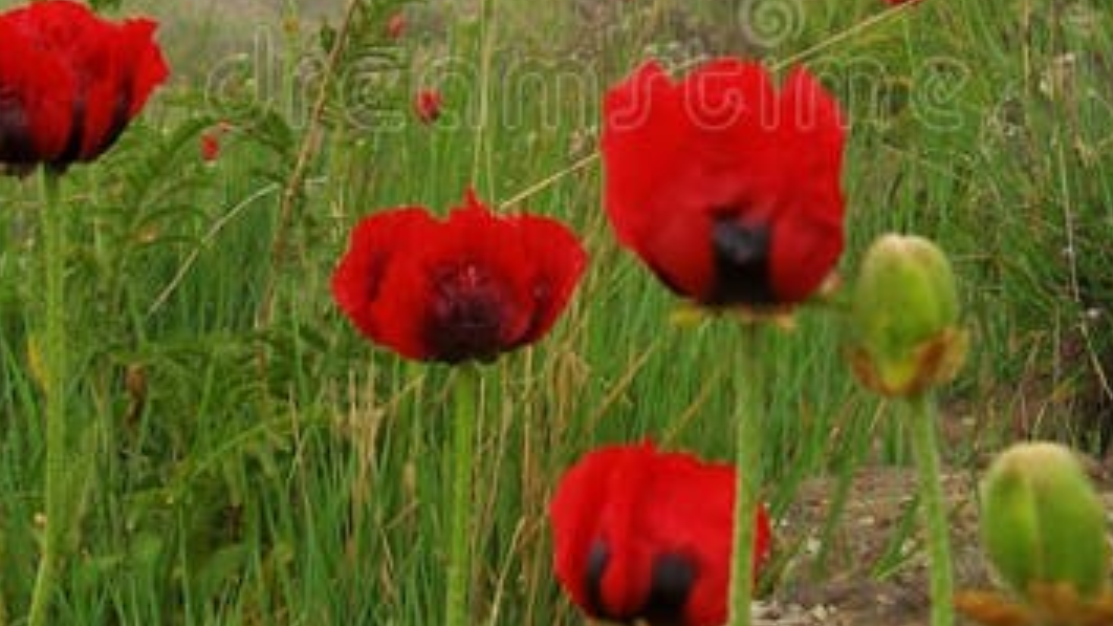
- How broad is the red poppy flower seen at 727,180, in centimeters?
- The red poppy flower seen at 727,180 has a width of 8.7 cm.
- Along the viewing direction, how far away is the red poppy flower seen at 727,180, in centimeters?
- Relative to the camera, the red poppy flower seen at 727,180 sits at a depth of 77.9 cm.
